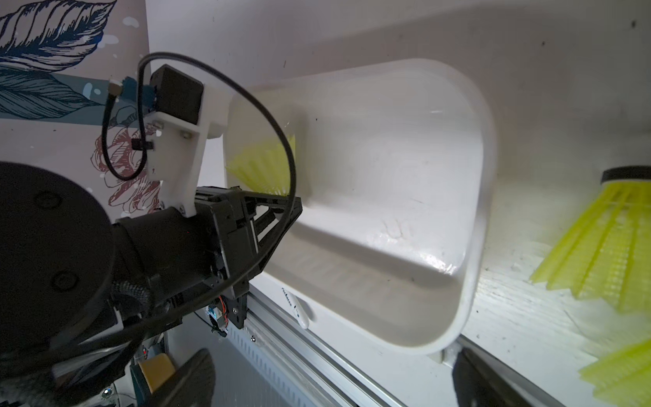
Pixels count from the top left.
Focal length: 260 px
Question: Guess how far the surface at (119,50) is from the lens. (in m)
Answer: That's 0.56 meters.

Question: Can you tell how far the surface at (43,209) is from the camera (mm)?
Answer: That's 103 millimeters.

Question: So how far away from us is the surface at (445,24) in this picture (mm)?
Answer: Somewhere near 183 millimeters.

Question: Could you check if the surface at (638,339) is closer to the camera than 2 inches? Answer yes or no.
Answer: No.

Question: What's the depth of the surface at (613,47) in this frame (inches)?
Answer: 5 inches, roughly.

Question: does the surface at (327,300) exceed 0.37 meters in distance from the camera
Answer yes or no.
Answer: No.

